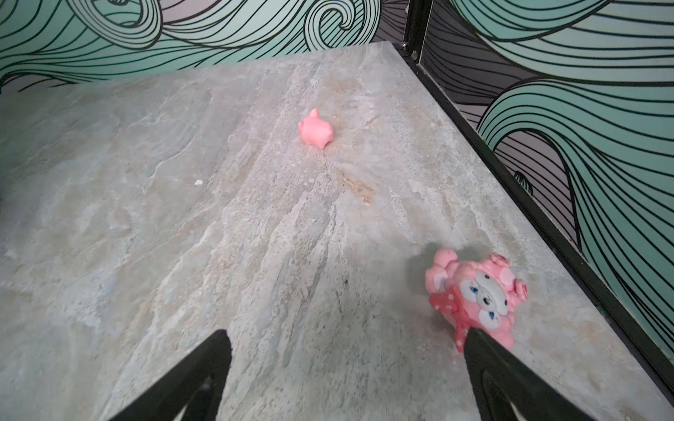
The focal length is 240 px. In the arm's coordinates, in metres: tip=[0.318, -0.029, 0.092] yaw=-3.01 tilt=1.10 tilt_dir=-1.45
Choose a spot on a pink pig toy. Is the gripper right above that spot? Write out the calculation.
Pink pig toy: at (478, 293)
Going straight down, the gripper lands at: (343, 363)
Offset right in the picture ≈ 0.086 m
Offset up in the picture ≈ 0.031 m
Picture right, in the arm's axes = (cos(yaw), sin(yaw)) = (cos(-3.01), sin(-3.01)) = (-0.991, -0.131)
Picture up, in the arm's axes = (-sin(yaw), cos(yaw)) = (0.131, -0.991)
Move = offset right * picture right + offset up * picture up = 0.086 * (-0.991, -0.131) + 0.031 * (0.131, -0.991) = (-0.081, -0.042) m
New position = tip + move = (0.318, -0.029) + (-0.081, -0.042) = (0.237, -0.071) m
Length of the move = sqrt((-0.081)^2 + (-0.042)^2) = 0.091 m
Lined up (within 0.02 m)? 0.091 >= 0.02, so no
